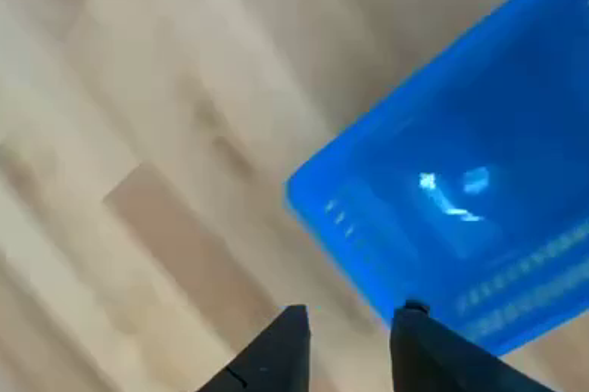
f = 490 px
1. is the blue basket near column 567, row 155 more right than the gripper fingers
Yep.
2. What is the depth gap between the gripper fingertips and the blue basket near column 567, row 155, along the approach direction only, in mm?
Around 136 mm to go.
